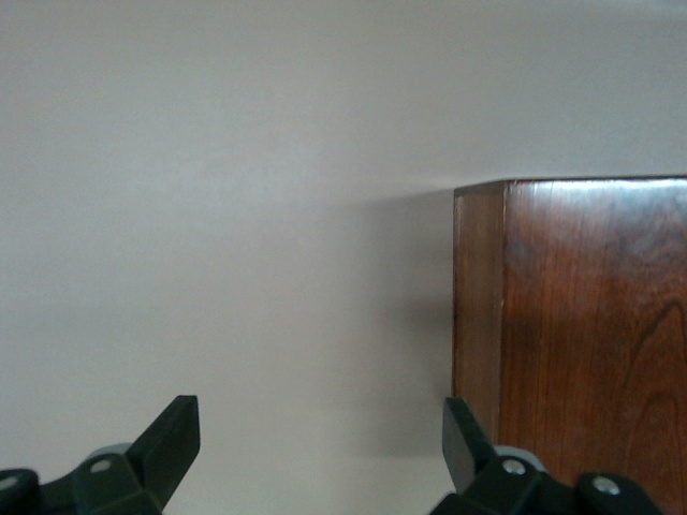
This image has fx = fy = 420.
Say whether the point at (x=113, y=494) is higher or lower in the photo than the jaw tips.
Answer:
In the photo, the point at (x=113, y=494) appears lower than the jaw tips.
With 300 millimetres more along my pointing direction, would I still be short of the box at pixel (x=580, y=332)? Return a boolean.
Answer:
false
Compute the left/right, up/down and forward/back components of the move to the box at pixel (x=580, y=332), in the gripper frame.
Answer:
Move the gripper 228 millimetres right, 23 millimetres down and 222 millimetres forward.
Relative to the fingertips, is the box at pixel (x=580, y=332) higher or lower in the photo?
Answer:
In the photo, the box at pixel (x=580, y=332) appears higher than the fingertips.
